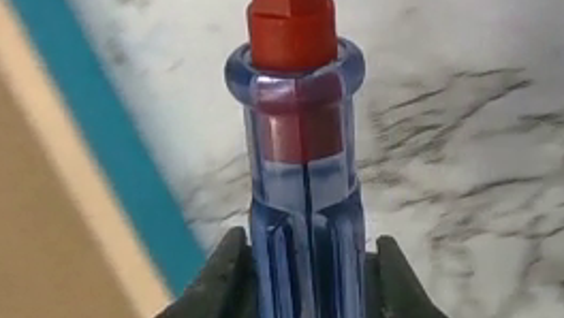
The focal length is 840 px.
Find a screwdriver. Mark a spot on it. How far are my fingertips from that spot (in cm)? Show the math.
Where the fingertips would meet: pixel (328, 250), depth ≈ 14.9 cm
Screwdriver: pixel (295, 80), depth ≈ 11.9 cm
Forward = object depth - fingertip depth = 11.9 - 14.9 = -3.0 cm
Right of the fingertips ≈ -0.3 cm
Down from the fingertips ≈ -2.8 cm
Straight-line distance = √(forward² + right² + down²) = √((-3.0)² + (-0.3)² + (-2.8)²) = 4.1 cm
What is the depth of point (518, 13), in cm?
17.5
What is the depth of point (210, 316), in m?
0.100
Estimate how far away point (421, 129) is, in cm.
19.5
